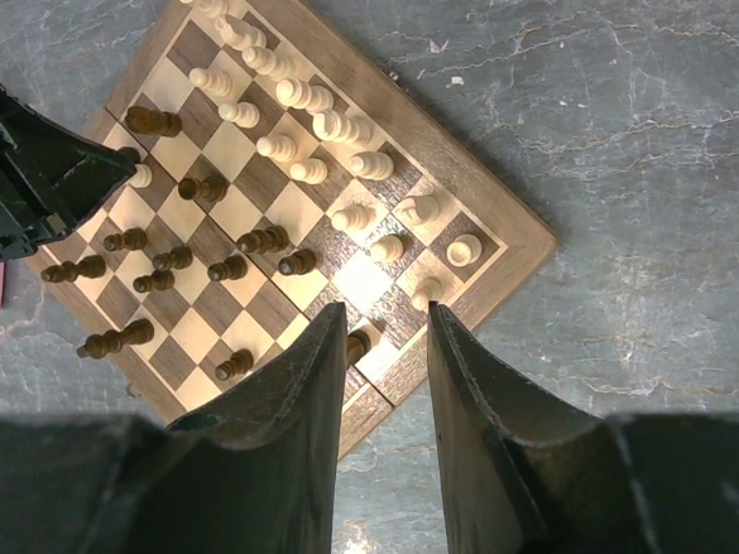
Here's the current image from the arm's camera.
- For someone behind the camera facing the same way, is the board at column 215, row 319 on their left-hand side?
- Yes.
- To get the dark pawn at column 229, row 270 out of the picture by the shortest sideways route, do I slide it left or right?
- Left.
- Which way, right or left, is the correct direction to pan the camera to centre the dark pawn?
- Left.
